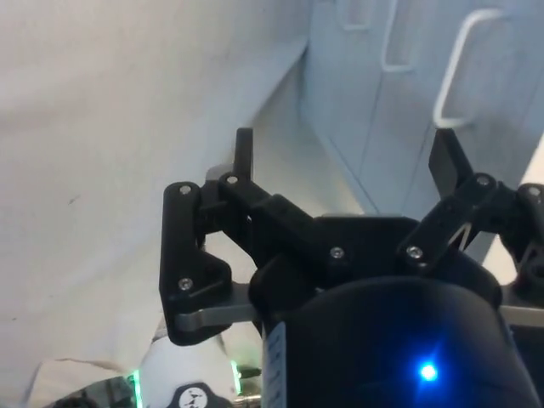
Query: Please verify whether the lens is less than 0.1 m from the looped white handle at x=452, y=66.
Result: No
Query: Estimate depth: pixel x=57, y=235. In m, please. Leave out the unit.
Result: 0.629
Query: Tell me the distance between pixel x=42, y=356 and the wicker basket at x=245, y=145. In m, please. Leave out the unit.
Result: Not visible
